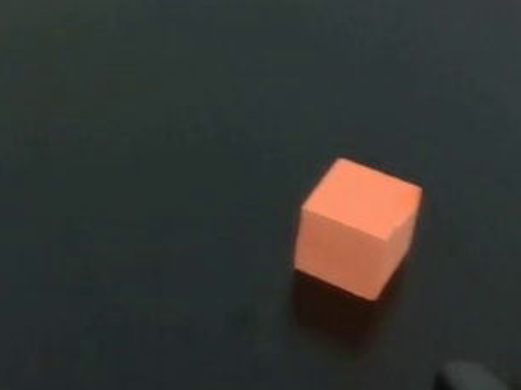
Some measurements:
Input: What's the depth of the orange cube in this frame in cm? Roughly is fine.
Output: 42
Input: How much jaw opening does the orange cube require in cm? Roughly is fine.
Output: 5
